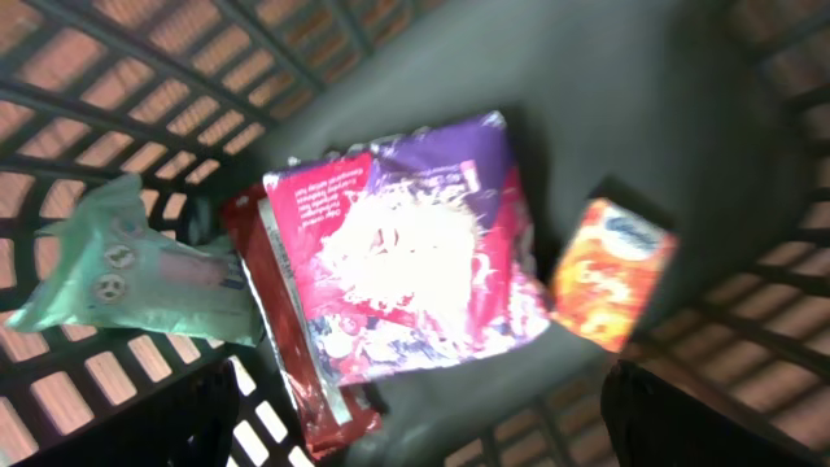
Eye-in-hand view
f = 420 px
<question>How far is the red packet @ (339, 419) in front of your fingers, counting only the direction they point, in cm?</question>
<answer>11.5 cm</answer>
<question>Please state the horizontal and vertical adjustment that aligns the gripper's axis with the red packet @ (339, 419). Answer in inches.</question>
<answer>1.9 in left; 5.9 in down</answer>
